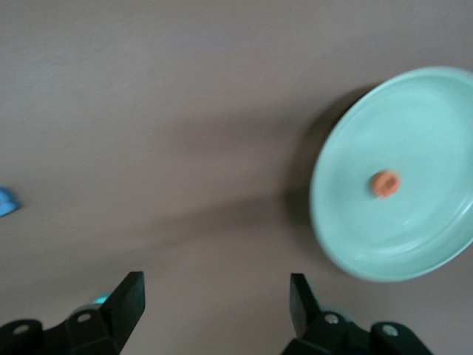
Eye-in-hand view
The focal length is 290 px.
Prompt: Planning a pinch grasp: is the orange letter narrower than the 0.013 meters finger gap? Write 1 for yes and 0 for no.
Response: 0

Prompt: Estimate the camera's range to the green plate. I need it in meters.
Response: I'd say 0.295 meters.

